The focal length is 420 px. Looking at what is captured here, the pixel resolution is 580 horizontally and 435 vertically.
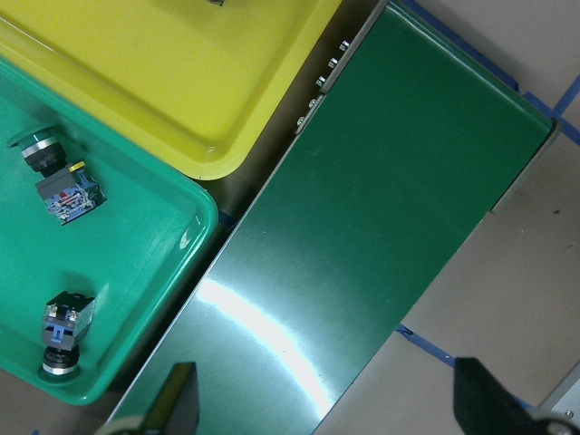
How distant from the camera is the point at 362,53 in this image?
28.7cm

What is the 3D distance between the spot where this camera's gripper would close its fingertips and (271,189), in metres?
0.17

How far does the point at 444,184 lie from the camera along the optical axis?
0.31 meters

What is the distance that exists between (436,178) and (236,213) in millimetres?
174

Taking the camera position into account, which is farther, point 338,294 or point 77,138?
point 77,138

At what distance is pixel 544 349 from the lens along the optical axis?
0.42 metres

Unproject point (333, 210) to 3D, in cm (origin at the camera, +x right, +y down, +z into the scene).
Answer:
(3.1, -0.5, 31.3)

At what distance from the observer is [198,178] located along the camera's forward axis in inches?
13.45

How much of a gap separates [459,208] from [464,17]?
160 millimetres

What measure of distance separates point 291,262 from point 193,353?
11.0cm

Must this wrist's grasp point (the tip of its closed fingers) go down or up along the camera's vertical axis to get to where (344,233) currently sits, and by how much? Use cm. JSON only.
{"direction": "up", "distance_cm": 4.6}

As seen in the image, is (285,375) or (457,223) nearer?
(457,223)

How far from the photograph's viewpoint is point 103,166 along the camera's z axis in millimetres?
361

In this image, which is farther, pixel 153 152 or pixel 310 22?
pixel 153 152

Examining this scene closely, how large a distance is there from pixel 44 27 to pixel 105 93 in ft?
0.23

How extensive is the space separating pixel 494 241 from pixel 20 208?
43.0 centimetres

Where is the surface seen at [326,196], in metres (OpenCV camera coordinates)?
(0.026, -0.016, 0.310)

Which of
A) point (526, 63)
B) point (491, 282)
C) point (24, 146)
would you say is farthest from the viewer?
point (491, 282)

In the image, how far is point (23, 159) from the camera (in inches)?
14.18

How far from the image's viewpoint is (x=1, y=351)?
0.39 metres

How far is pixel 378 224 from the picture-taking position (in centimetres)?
31.6

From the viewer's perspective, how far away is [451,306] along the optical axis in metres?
0.41

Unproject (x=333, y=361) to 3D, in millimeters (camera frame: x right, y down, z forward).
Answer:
(34, 117, 343)

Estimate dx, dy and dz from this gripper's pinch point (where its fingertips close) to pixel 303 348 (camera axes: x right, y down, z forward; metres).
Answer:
(-0.003, 0.048, 0.179)

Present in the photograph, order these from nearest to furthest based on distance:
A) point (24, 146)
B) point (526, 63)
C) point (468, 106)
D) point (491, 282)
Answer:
point (468, 106) → point (24, 146) → point (526, 63) → point (491, 282)

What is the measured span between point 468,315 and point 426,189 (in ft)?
0.55

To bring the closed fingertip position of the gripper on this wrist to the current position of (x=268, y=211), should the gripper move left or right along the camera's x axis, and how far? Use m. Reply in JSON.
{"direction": "left", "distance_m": 0.029}
